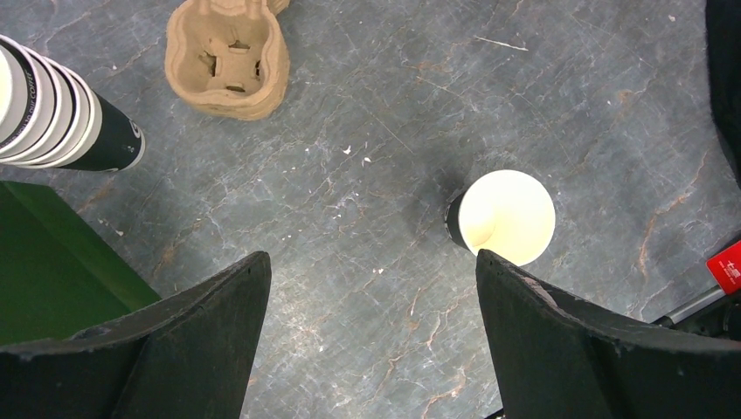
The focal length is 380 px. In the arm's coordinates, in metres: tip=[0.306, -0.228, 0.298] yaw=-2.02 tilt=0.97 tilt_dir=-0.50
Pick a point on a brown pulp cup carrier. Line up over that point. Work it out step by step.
Brown pulp cup carrier: pixel (227, 63)
Going straight down, the gripper lands at: (356, 249)
Offset right in the image: about -0.134 m
Offset up in the image: about 0.194 m
Image right, in the arm's axes = (cos(yaw), sin(yaw)) = (cos(-2.02), sin(-2.02)) = (-0.434, -0.901)
Image up, in the arm's axes = (-sin(yaw), cos(yaw)) = (0.901, -0.434)
Move = offset right * image right + offset up * image up = -0.134 * (-0.434, -0.901) + 0.194 * (0.901, -0.434) = (0.233, 0.037) m
Target = tip + move = (0.306, -0.228) + (0.233, 0.037) = (0.539, -0.191) m
Distance to move = sqrt(0.233^2 + 0.037^2) = 0.236 m
Lined up to begin with (within 0.02 m)? 0.236 >= 0.02, so no
